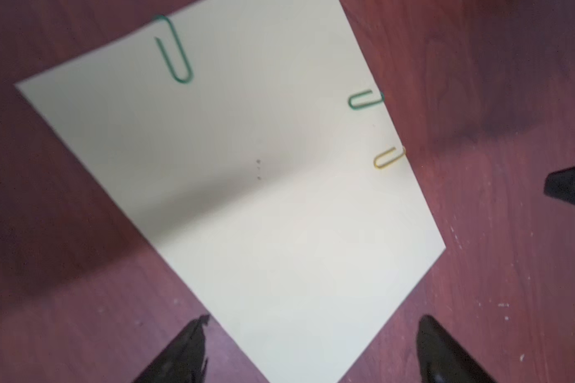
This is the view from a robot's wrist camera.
Question: how far is the green paperclip at (180, 80) in front of gripper along the direction its pointing
I need it in centimetres. A rough figure will do. Tell me briefly.
Answer: That'd be 7 cm.

Question: Would lining up on the green paperclip at (180, 80) mean heading right?
Answer: No.

Question: Is it an upward or downward move in the gripper's image to point at the green paperclip at (180, 80)? Tell me briefly.
Answer: Needs to go up.

